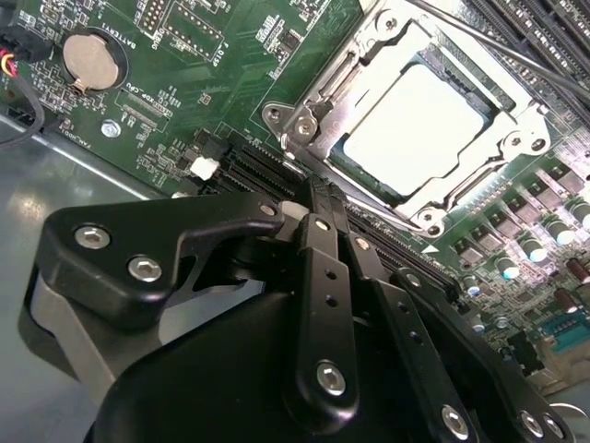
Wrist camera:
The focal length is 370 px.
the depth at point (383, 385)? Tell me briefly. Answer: Approximately 2.9 inches.
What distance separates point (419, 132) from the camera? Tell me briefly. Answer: Depth: 5.5 inches.
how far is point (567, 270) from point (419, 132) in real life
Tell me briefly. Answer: roughly 4.8 inches
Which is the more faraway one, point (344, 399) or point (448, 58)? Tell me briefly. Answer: Probably point (448, 58).
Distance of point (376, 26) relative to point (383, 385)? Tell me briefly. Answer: Just about 4.3 inches.
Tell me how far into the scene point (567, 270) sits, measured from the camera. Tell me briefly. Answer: About 7.4 inches.
